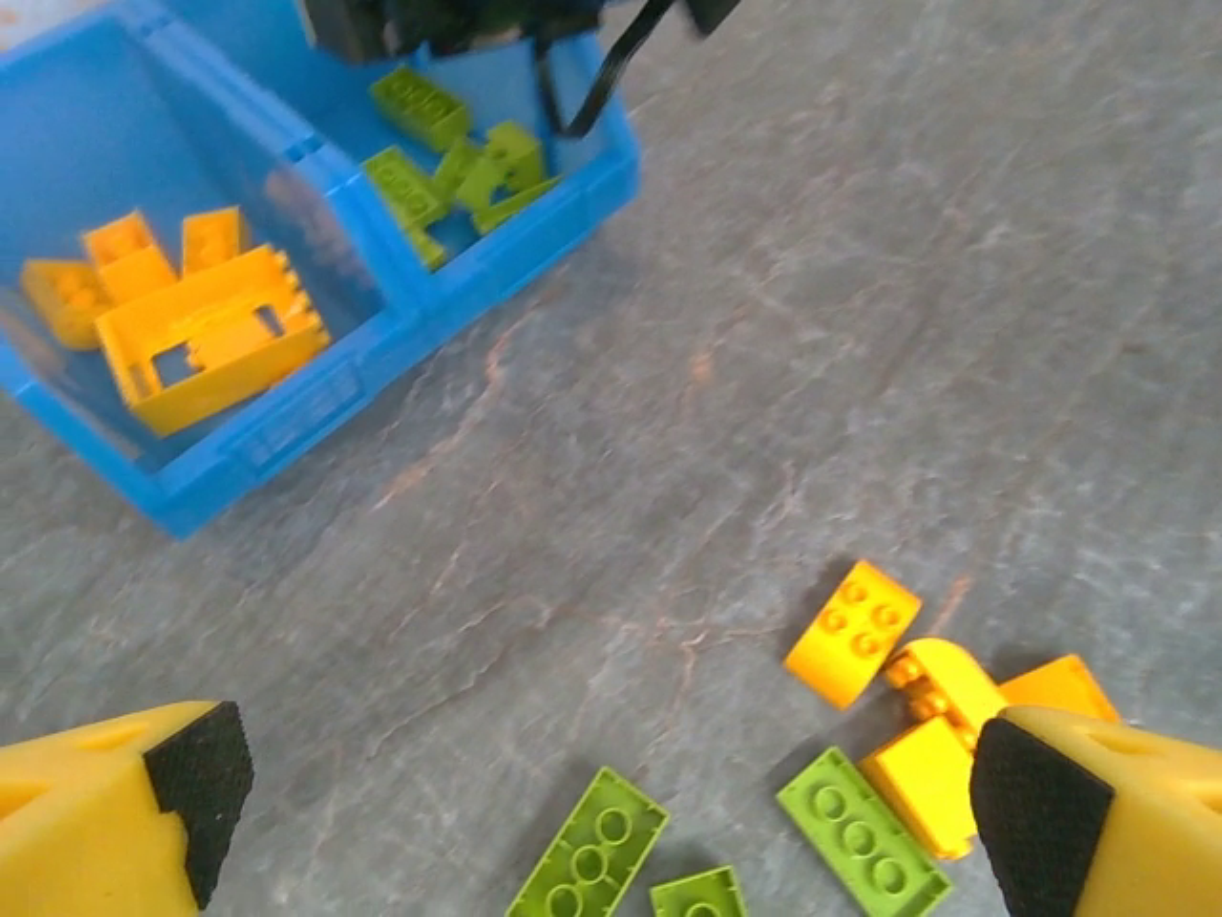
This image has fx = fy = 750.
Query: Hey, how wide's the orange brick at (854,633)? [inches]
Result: 1.3 in.
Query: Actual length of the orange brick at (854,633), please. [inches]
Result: 2.3 in.
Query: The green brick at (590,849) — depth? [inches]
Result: 11.1 in.
